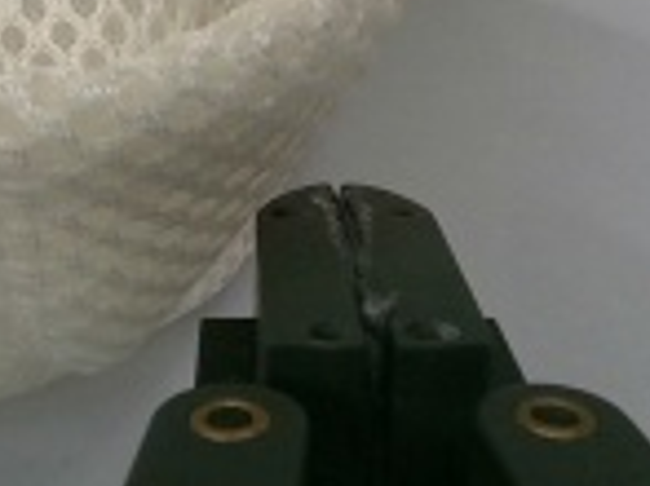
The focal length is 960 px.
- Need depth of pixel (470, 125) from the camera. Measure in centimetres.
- 20.2cm
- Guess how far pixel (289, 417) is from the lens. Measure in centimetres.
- 7.4cm
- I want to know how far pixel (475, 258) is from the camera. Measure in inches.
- 7.3in
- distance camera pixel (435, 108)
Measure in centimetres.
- 20.6cm
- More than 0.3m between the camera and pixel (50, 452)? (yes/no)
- no
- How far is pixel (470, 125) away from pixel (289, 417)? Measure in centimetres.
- 13.8cm
